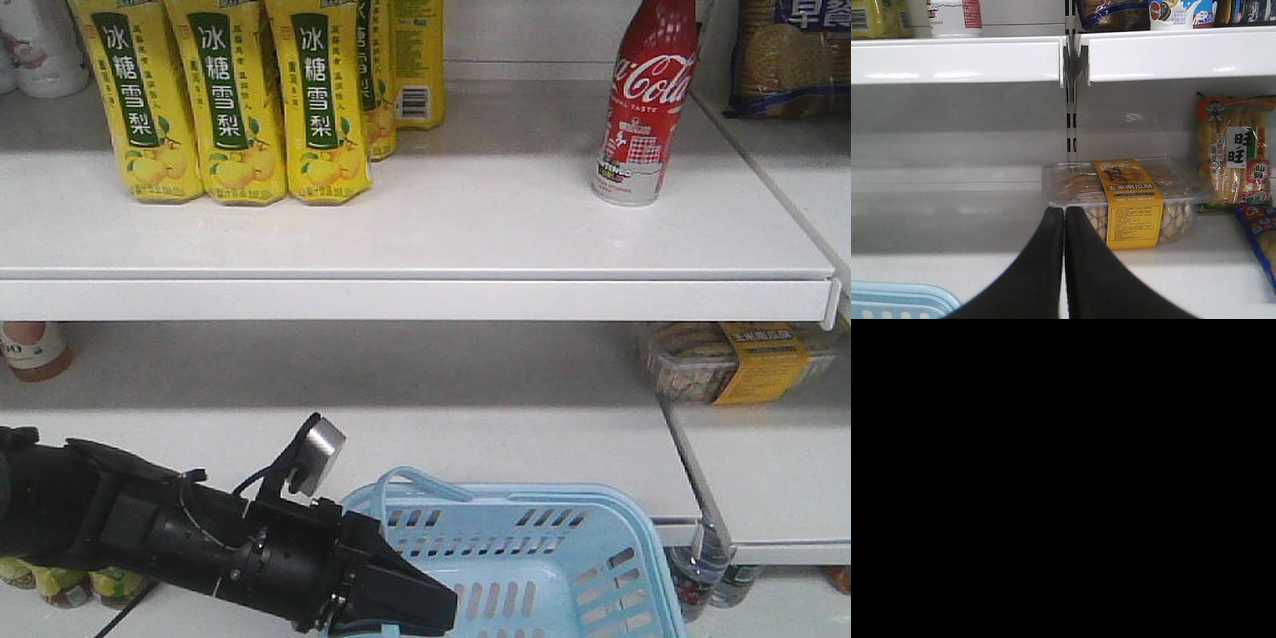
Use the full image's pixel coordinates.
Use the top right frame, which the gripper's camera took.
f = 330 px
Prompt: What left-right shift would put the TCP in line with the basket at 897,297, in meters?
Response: 0.140 m to the left

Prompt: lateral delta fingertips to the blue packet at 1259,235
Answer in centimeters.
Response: 27.5 cm to the right

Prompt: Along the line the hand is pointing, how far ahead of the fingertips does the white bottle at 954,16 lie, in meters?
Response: 0.244 m

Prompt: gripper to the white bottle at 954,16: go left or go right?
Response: left

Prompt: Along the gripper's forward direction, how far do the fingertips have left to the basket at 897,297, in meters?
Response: 0.117 m

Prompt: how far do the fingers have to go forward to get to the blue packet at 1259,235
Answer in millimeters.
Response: 277 mm

